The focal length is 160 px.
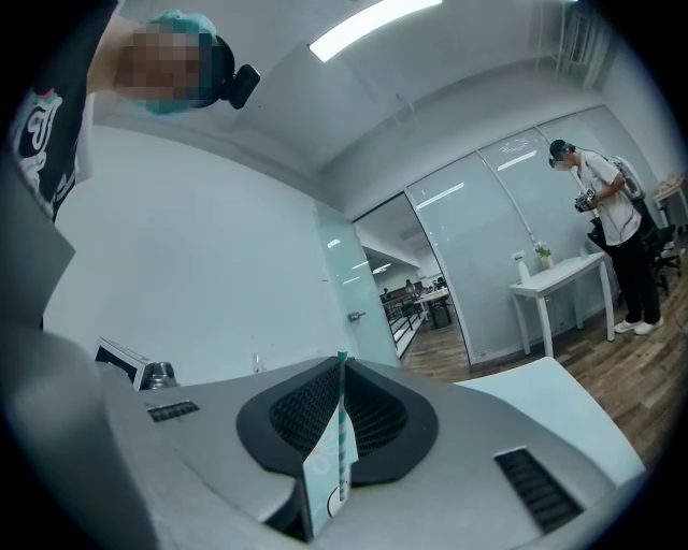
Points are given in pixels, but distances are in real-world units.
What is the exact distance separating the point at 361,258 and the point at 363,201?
2.894 ft

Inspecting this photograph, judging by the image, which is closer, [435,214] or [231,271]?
[231,271]

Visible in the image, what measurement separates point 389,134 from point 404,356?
364.3 cm

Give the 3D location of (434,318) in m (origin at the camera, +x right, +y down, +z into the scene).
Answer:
(2.115, 1.012, 3.434)

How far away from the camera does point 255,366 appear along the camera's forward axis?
74.3cm

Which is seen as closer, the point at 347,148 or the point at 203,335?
the point at 203,335

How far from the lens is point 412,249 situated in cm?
337.8

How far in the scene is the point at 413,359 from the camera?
7.526 feet

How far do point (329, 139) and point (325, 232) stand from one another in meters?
1.572

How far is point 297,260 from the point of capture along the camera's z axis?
1312 millimetres

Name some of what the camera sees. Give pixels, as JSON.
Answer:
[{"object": "thin green-striped straw", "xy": [342, 431]}]

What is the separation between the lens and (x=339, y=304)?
1539mm

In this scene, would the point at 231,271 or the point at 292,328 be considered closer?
the point at 231,271

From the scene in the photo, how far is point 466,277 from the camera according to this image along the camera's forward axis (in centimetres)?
154.0

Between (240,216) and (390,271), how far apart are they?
10.911 feet

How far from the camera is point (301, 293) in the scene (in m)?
1.224

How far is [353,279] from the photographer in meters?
1.759

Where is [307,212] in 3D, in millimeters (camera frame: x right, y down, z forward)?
(-396, -693, 1694)
